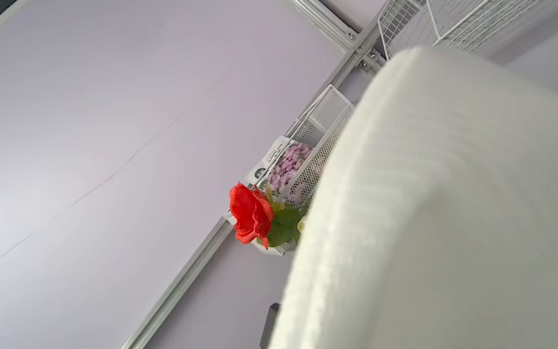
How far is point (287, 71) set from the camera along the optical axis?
80.0 cm

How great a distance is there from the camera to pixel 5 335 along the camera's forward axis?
59.8 cm

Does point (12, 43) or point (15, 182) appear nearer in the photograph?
point (15, 182)

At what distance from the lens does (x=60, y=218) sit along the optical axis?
649mm

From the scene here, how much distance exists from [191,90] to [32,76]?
0.289 meters

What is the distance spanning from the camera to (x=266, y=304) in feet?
2.255

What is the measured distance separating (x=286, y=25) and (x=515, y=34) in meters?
0.434

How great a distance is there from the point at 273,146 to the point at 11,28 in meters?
0.537

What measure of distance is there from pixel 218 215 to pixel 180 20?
0.385m

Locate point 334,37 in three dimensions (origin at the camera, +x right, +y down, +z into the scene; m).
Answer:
(0.122, -0.285, 0.834)

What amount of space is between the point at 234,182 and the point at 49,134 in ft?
1.129

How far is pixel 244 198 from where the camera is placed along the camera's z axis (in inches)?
20.21

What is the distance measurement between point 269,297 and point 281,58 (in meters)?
0.455

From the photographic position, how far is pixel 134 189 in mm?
685

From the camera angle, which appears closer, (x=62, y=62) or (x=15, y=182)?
(x=15, y=182)

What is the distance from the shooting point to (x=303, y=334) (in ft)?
0.224

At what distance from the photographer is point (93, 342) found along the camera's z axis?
621 mm

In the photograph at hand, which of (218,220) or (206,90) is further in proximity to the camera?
(206,90)

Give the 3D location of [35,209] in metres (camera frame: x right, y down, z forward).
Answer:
(-0.422, 0.056, 0.644)

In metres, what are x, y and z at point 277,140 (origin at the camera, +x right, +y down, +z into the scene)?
(-0.002, -0.060, 0.720)

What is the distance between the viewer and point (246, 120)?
2.485 ft
